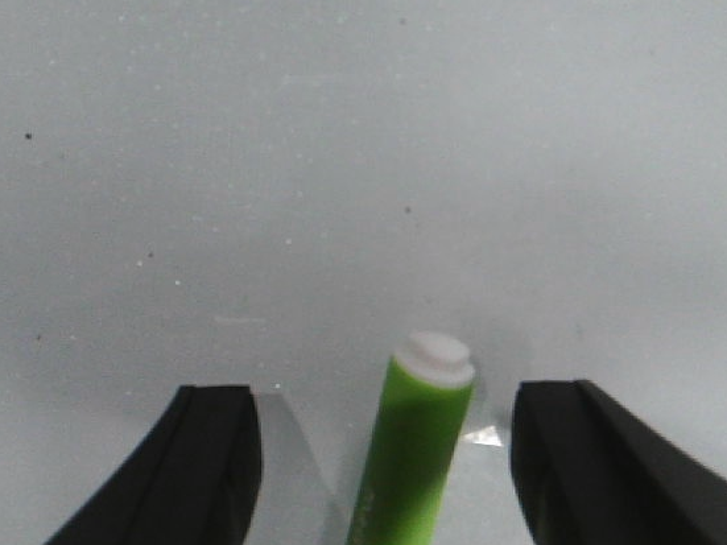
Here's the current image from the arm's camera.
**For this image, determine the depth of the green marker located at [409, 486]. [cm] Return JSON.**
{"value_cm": 11.8}

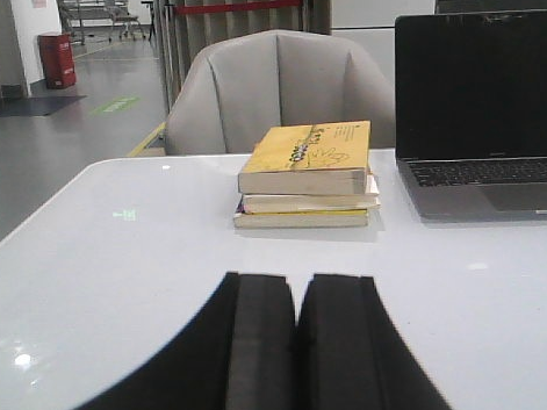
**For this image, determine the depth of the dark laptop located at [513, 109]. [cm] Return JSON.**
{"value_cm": 80.2}

